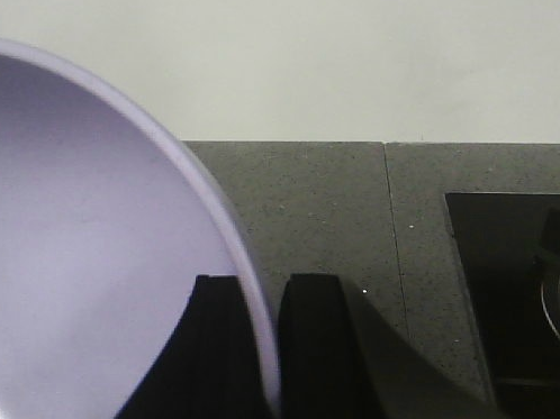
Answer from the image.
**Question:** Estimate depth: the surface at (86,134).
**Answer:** 13.8 centimeters

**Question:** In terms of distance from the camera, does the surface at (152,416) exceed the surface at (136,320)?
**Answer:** No

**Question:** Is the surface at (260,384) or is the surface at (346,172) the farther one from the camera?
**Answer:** The surface at (346,172)

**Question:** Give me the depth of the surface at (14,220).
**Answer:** 15.9 centimeters

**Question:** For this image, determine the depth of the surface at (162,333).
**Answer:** 15.4 centimeters

